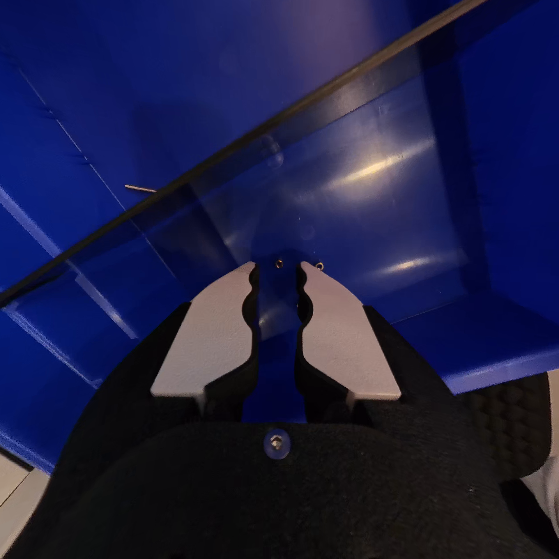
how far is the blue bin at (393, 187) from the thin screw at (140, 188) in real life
14.0 centimetres
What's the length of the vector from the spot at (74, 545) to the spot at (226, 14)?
17.0 centimetres
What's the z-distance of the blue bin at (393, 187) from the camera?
12.8 centimetres
